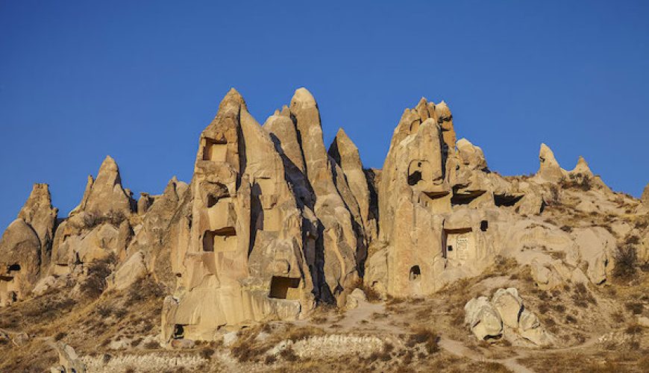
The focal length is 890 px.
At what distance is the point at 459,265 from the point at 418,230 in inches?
112

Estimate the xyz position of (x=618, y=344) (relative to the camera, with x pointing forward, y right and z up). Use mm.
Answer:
(35156, 11537, -6201)

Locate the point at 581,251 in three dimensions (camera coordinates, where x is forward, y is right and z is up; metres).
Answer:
(44.50, 12.78, -3.21)

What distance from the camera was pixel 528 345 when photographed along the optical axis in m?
36.6

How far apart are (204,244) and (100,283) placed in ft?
41.8

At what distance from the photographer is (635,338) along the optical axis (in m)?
35.3

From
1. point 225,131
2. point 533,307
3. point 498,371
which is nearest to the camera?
point 498,371

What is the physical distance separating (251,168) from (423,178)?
9.91m

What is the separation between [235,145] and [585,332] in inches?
792

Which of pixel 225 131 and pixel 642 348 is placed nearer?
pixel 642 348

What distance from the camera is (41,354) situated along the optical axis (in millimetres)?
45938

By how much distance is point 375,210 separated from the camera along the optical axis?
5456 centimetres

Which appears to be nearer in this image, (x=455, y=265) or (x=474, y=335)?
(x=474, y=335)

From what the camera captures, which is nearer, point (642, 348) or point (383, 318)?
point (642, 348)

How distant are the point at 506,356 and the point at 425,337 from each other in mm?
3562

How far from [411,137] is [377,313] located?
42.2 ft

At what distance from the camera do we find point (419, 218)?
47156mm

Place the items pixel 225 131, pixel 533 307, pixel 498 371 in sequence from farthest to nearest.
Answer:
pixel 225 131 > pixel 533 307 > pixel 498 371

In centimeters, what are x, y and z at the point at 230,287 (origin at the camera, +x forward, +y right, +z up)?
(4369, -457, -494)

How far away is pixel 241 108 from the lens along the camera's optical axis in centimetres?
4941

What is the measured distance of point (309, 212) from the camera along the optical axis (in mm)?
48125

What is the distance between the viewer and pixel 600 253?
144 ft

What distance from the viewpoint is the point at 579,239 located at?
45.3 m
